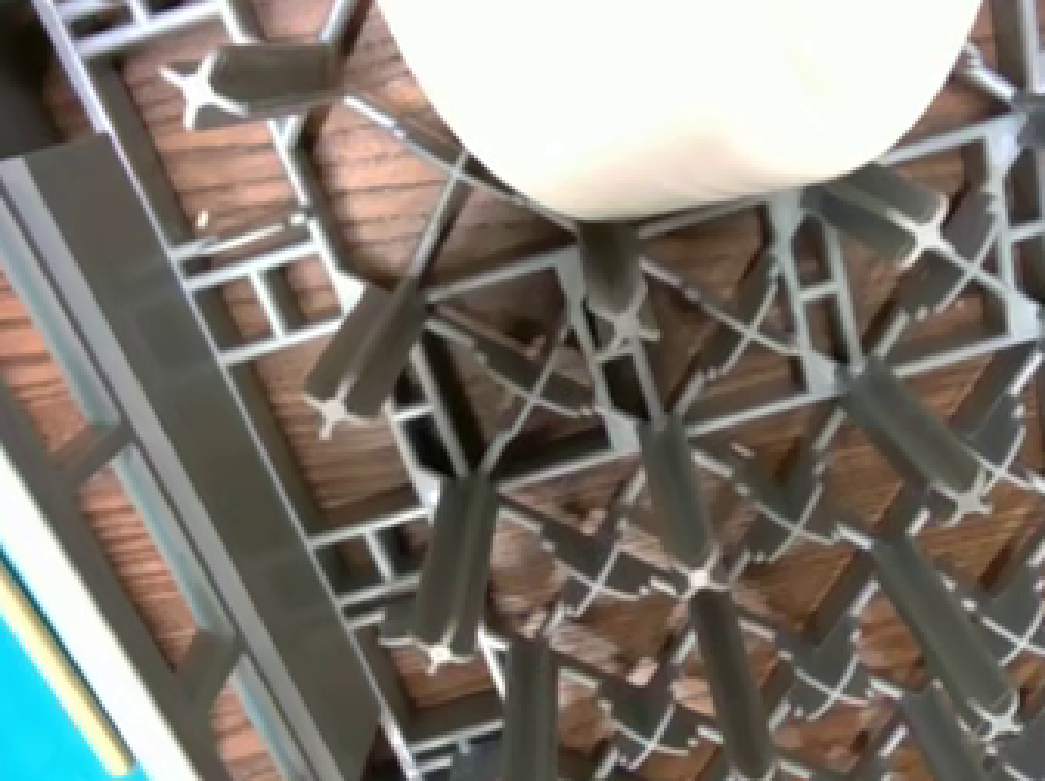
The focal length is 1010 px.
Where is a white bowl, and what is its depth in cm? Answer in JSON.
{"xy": [686, 72], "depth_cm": 13.0}
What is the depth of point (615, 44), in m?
0.129
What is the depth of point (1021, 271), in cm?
25.2
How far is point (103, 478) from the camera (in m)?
0.270
